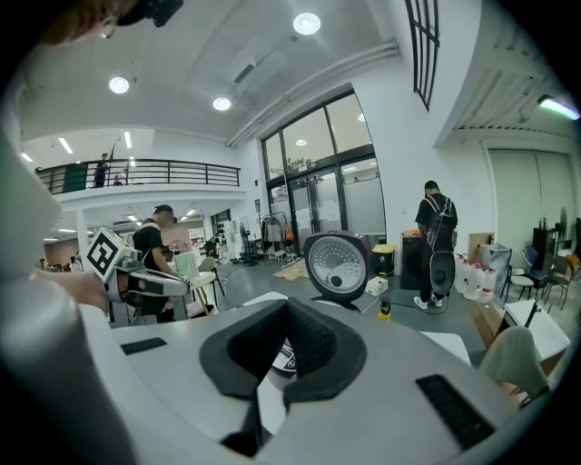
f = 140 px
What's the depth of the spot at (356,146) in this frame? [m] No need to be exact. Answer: 2.74 meters
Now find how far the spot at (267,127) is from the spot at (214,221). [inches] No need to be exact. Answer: 158 inches
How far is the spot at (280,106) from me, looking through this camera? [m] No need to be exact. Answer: 3.18 meters
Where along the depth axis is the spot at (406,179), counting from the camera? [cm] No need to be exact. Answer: 203 centimeters
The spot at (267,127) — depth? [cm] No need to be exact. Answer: 382 centimeters
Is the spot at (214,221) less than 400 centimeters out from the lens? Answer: No
